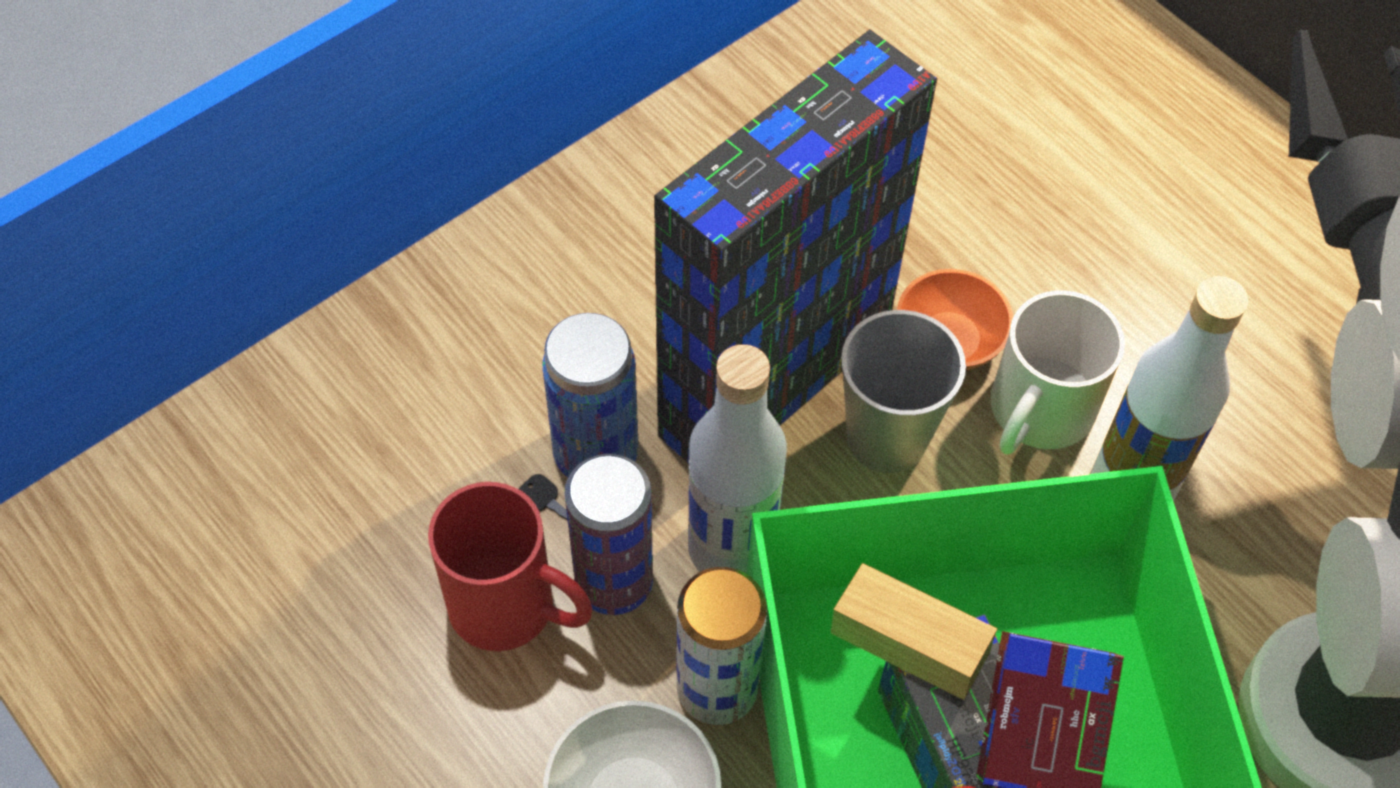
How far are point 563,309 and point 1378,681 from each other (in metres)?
0.622

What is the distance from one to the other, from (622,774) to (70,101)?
1.782 metres

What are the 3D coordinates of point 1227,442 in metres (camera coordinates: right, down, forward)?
(0.376, 0.035, 1.239)

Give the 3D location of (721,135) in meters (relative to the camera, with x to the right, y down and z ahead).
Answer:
(0.017, -0.205, 1.377)

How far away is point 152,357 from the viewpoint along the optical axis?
4.281 ft

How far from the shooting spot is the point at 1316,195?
109.0 cm

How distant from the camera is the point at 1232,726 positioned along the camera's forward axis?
1.008 m

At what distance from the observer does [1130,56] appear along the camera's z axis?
4.677 feet

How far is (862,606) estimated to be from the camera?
3.473ft

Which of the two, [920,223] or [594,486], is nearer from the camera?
[594,486]

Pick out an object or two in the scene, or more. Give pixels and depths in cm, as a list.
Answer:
- bottle [734,462]: 104.5 cm
- box [1049,715]: 100.0 cm

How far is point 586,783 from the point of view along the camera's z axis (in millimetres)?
1098

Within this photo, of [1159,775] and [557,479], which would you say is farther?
[557,479]

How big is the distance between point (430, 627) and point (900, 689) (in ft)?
1.034

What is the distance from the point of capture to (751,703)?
3.669 ft

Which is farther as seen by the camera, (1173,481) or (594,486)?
(1173,481)

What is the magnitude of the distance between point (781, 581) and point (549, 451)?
0.196 meters

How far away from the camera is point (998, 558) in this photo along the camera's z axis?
1169 millimetres
